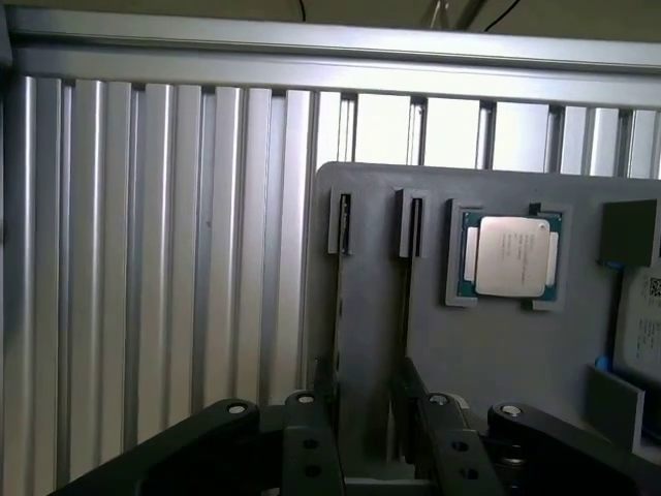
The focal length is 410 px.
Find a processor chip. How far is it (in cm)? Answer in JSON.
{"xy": [512, 268], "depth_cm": 21.5}
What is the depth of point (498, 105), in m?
0.233
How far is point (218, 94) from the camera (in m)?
0.234
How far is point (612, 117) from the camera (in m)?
0.234
